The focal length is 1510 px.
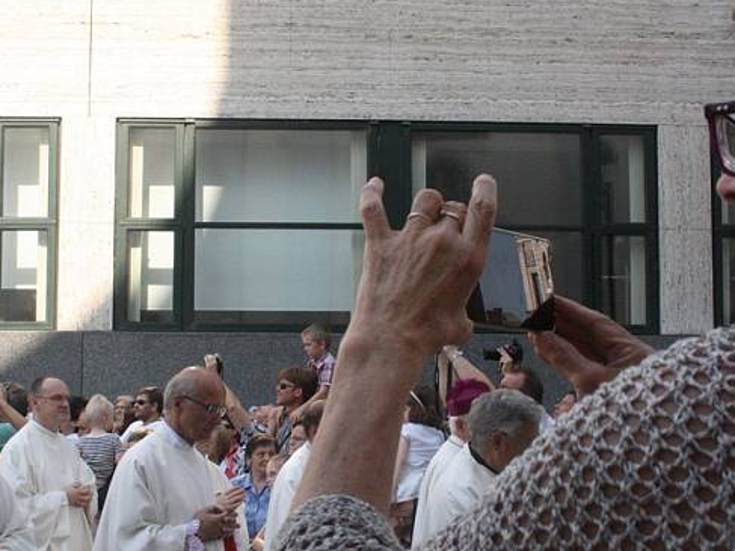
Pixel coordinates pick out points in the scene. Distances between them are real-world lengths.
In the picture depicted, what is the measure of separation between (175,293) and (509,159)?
4.20m

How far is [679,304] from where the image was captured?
57.5 feet

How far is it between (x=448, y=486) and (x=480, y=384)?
0.56m

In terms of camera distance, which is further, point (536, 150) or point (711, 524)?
point (536, 150)

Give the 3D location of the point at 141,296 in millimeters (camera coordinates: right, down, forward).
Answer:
(-2584, 241, 17137)

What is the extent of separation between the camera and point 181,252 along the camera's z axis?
679 inches

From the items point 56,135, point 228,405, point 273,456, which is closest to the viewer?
point 273,456

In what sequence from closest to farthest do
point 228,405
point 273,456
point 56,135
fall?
point 273,456 → point 228,405 → point 56,135

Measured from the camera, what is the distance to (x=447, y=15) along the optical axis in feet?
57.7

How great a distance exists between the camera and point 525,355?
1658cm

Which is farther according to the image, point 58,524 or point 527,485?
point 58,524

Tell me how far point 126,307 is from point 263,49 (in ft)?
11.0

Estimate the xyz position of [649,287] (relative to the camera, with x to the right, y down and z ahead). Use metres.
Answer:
(3.27, 0.14, 17.64)

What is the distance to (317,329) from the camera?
14307mm

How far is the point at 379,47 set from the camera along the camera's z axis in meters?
17.4

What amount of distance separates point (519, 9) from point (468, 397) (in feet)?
32.7

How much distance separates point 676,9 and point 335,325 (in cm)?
542

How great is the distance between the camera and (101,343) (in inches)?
659

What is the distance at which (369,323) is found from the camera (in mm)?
1652

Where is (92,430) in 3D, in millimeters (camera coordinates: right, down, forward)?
(-2540, 1438, 13842)

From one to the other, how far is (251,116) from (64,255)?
265 cm

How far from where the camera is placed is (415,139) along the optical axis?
693 inches

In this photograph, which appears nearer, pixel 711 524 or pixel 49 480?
pixel 711 524
